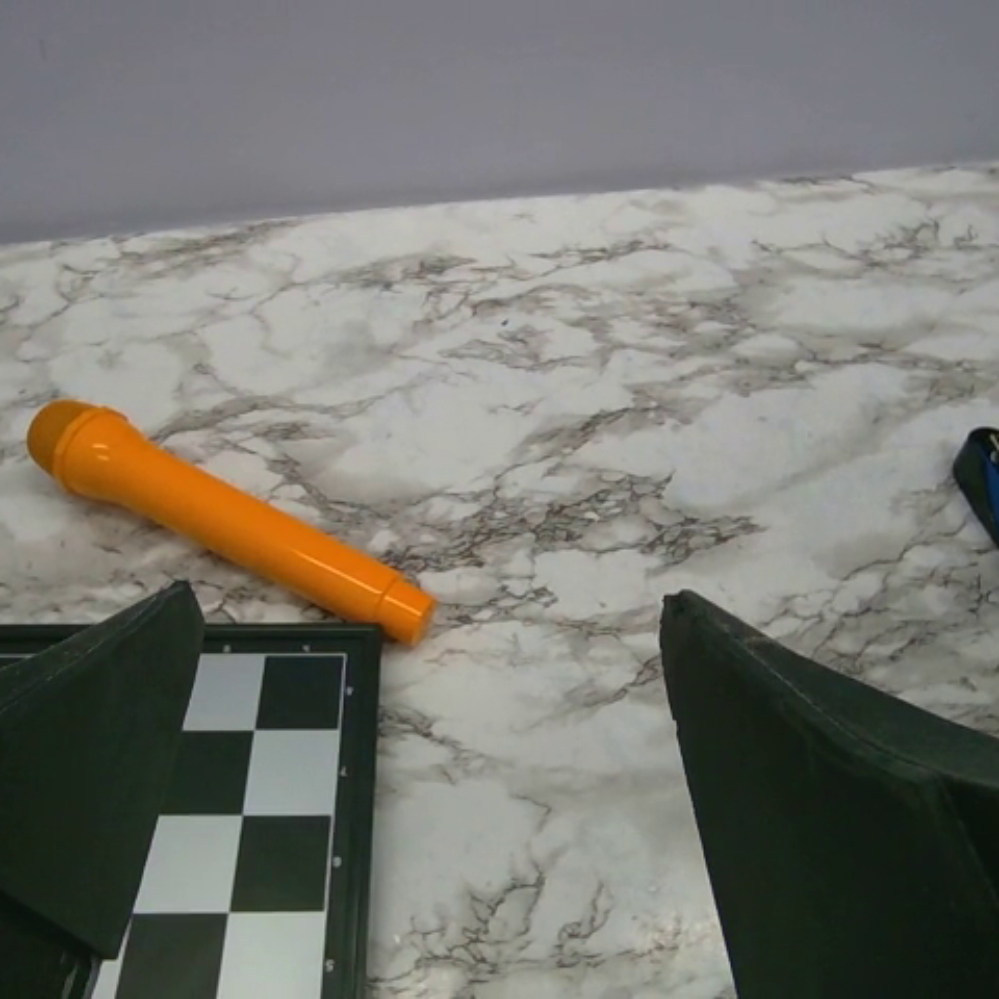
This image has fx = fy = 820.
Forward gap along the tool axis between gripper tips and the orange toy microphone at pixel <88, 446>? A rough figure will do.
8 in
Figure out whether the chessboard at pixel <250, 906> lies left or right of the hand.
left
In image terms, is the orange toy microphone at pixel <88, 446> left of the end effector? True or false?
true
